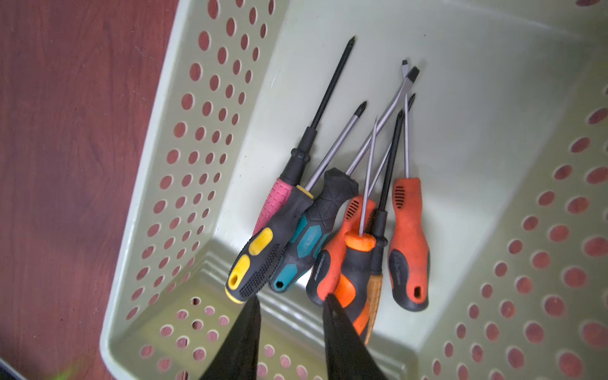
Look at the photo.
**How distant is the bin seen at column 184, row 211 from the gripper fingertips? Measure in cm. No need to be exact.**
About 10 cm.

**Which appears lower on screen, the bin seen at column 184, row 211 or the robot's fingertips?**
The robot's fingertips.

